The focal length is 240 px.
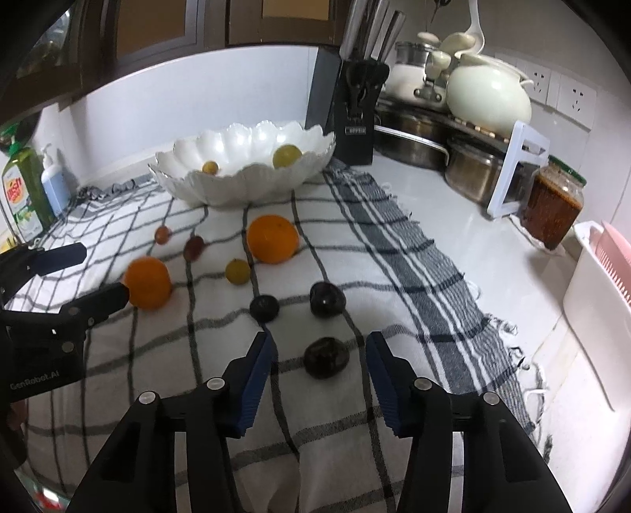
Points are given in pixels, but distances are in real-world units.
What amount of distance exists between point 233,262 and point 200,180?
10.2 cm

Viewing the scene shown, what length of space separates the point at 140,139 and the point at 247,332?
0.497m

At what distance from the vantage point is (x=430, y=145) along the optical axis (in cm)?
36.7

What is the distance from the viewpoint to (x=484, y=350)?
6.08 inches

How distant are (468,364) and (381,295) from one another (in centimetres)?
9.1

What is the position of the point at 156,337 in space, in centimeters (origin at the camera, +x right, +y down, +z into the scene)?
(-12.6, 5.1, 15.4)

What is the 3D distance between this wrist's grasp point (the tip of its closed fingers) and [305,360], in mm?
24

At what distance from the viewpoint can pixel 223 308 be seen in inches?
7.04

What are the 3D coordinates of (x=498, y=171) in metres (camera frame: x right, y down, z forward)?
(0.288, -0.161, 0.288)

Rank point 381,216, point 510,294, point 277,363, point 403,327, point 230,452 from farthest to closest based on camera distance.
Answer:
1. point 381,216
2. point 510,294
3. point 403,327
4. point 277,363
5. point 230,452

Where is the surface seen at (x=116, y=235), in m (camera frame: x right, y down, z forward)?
(-0.283, -0.050, 0.248)

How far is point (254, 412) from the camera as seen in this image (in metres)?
0.076

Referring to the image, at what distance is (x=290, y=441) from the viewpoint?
113mm

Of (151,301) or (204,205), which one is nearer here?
(151,301)

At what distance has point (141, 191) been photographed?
0.342 m

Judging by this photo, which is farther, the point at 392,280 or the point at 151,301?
the point at 392,280

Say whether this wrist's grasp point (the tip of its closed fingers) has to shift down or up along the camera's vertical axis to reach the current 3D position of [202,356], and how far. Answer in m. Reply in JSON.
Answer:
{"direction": "down", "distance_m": 0.023}

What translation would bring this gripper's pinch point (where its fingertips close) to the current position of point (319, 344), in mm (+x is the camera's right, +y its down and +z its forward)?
(-1, 7, 14)

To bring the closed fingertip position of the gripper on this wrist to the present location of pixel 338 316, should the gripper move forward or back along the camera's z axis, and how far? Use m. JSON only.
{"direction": "forward", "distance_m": 0.049}

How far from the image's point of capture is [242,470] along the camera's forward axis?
0.317 ft

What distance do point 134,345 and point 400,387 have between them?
0.619 feet

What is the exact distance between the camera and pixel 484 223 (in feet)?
0.987

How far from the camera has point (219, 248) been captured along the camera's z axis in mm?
230

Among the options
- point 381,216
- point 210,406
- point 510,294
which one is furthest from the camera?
point 381,216

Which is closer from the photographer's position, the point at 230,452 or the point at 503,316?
the point at 230,452

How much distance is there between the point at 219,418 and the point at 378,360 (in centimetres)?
6.5

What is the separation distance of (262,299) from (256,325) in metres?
0.020
